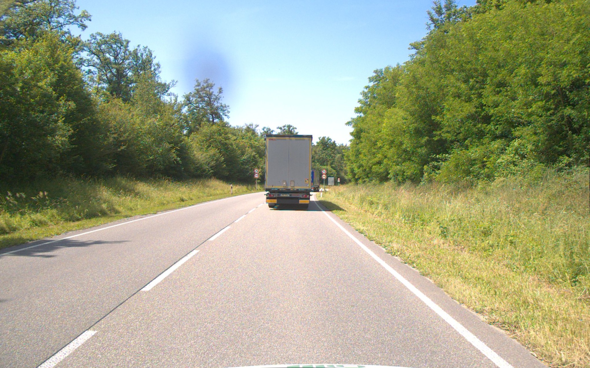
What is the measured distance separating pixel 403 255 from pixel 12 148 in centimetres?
1981

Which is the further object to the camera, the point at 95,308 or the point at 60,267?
the point at 60,267

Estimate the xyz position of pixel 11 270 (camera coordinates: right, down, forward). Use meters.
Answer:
(-4.92, 1.46, 8.48)

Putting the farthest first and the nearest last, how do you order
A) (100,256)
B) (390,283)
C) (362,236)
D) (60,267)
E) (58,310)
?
1. (362,236)
2. (100,256)
3. (60,267)
4. (390,283)
5. (58,310)

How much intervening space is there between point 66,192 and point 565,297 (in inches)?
909

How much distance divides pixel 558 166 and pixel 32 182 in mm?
25053

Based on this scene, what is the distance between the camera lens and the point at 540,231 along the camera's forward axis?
9054 millimetres

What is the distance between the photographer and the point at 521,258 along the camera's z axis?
29.5 feet

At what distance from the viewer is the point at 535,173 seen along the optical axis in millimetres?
17062

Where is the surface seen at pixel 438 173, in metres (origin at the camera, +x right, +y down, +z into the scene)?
(8.02, -0.44, 28.71)

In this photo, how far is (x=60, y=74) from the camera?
3076 centimetres

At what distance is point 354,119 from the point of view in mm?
59385

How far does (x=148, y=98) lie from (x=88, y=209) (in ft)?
94.1

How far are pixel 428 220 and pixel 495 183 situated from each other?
5993 mm

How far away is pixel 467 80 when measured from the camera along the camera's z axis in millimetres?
25524

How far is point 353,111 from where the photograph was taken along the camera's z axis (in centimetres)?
6027

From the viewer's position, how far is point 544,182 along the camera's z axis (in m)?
16.3

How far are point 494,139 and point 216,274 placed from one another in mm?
19344

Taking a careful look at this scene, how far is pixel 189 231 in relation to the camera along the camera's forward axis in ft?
48.9

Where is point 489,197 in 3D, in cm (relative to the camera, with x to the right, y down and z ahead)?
(697, 56, 1826)

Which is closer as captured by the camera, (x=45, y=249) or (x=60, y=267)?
(x=60, y=267)

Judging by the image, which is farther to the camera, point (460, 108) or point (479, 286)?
point (460, 108)

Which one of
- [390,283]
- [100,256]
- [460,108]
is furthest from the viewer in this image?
[460,108]
